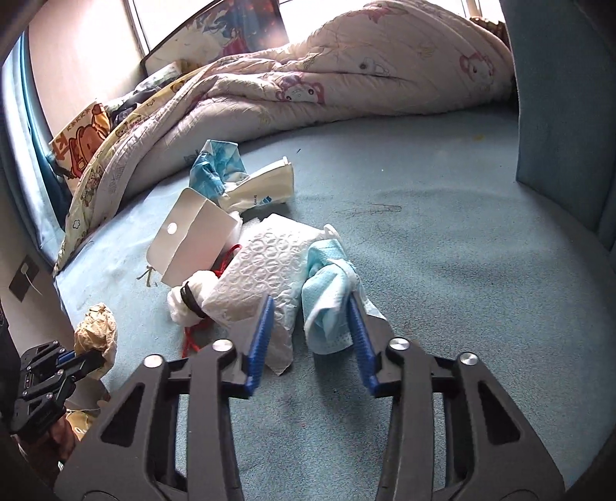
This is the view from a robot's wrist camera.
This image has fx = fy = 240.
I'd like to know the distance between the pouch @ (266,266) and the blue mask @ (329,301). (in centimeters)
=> approx 4.9 cm
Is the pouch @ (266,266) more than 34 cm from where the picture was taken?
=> No
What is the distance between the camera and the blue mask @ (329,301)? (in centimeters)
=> About 10.8 cm from the camera.
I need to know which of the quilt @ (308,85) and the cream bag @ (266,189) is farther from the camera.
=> The quilt is further away.
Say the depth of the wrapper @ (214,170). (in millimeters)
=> I'd say 223 mm.
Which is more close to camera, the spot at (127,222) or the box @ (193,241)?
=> That would be the box @ (193,241).
